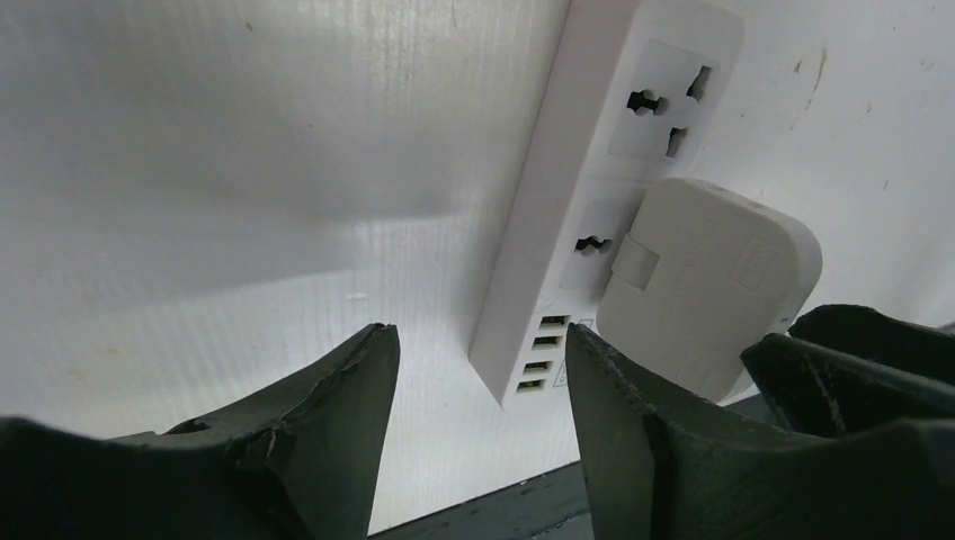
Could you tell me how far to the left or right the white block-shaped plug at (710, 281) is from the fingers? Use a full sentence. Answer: Measured left/right from the fingertips, the white block-shaped plug at (710, 281) sits 6.9 centimetres right.
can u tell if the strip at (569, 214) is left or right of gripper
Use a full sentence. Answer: Relative to the gripper, the strip at (569, 214) is on the right.
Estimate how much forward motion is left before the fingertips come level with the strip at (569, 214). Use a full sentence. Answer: The strip at (569, 214) lies ahead of the gripper tips, along the gripper axis, by 3.6 centimetres.
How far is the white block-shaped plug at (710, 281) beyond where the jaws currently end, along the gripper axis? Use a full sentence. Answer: Along where the gripper points, the separation between its tips and the white block-shaped plug at (710, 281) is 0.9 centimetres.
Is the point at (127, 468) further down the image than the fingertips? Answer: Yes.
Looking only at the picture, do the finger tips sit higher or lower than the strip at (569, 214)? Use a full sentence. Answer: The finger tips are lower in the picture.
